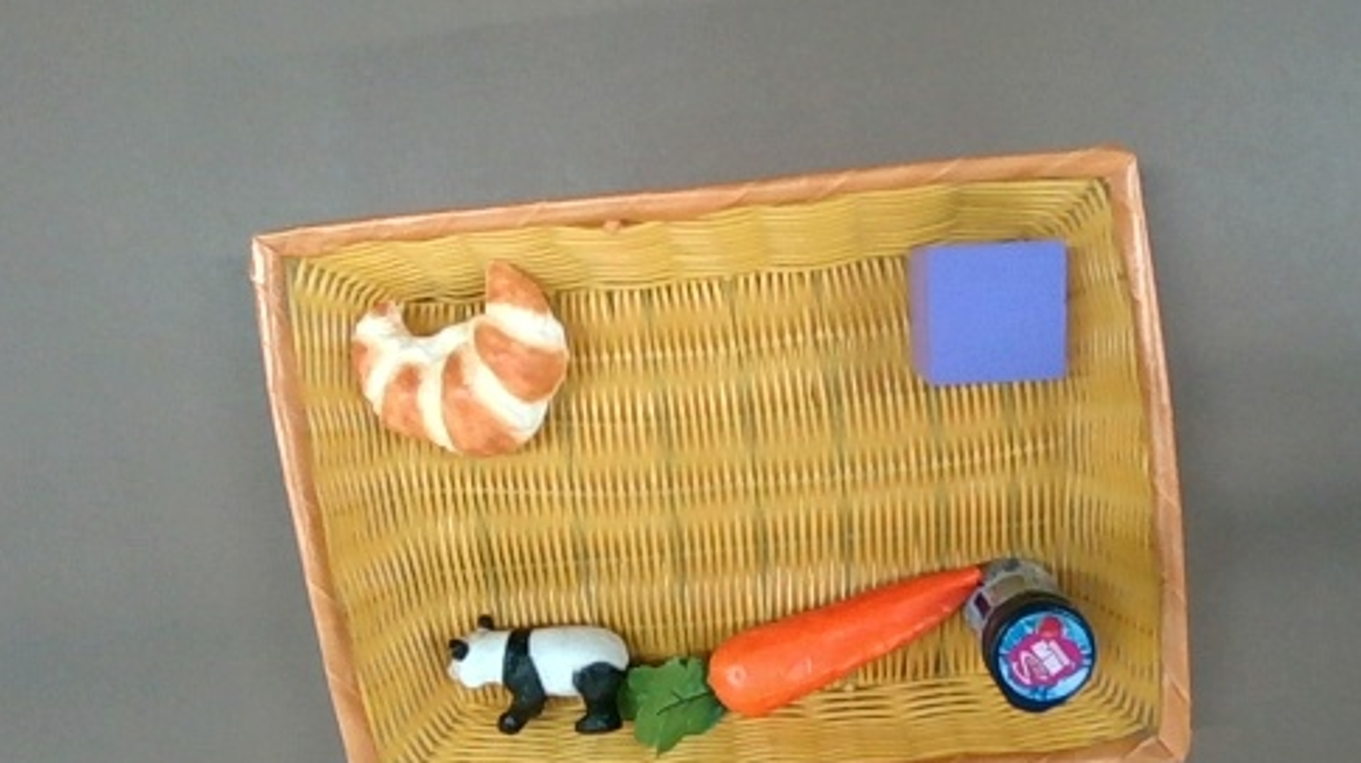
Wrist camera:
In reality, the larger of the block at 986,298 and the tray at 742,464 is the tray.
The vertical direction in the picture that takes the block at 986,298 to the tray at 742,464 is down.
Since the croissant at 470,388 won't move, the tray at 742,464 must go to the left in the image to meet it.
